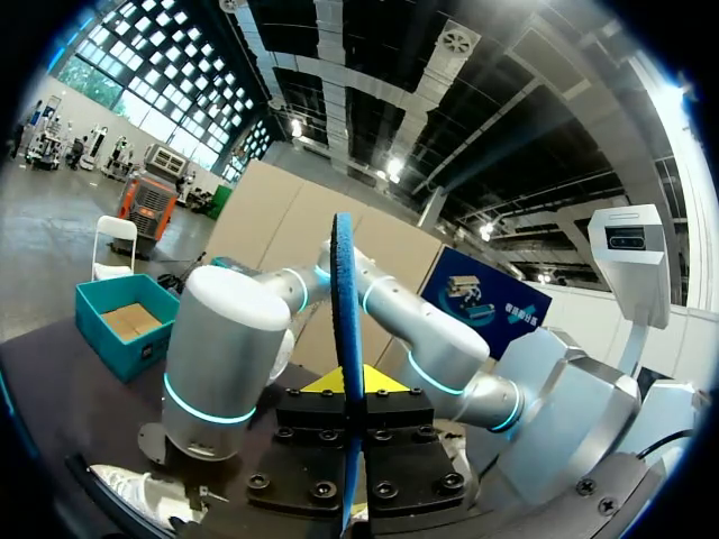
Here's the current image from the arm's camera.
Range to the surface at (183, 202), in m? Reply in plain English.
The surface at (183, 202) is at a depth of 6.160 metres.
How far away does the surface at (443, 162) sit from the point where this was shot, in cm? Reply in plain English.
The depth of the surface at (443, 162) is 634.4 centimetres.
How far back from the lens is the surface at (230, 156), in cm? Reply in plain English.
The range from the camera to the surface at (230, 156) is 705.4 centimetres.
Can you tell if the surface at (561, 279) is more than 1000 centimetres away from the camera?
no
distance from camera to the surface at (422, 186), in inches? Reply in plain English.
The surface at (422, 186) is at a depth of 299.3 inches.
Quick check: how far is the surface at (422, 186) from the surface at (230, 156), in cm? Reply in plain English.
The distance separating the surface at (422, 186) and the surface at (230, 156) is roughly 706.9 centimetres.
